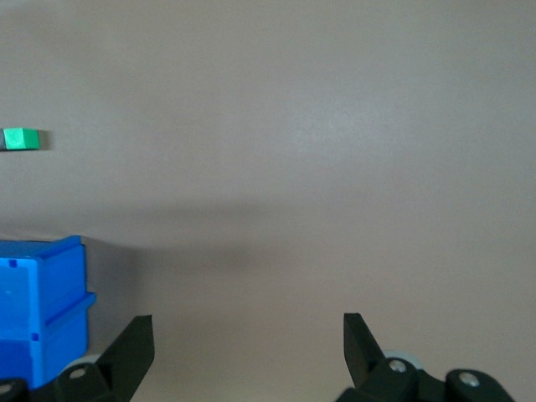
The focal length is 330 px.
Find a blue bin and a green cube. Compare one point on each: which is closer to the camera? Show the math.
Blue bin: at (45, 301), depth ≈ 51.3 cm
Green cube: at (19, 138), depth ≈ 56.5 cm
Comparison: 51.3 < 56.5
Answer: blue bin
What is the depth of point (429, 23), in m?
0.537
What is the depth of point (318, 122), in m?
0.571
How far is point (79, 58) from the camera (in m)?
0.580
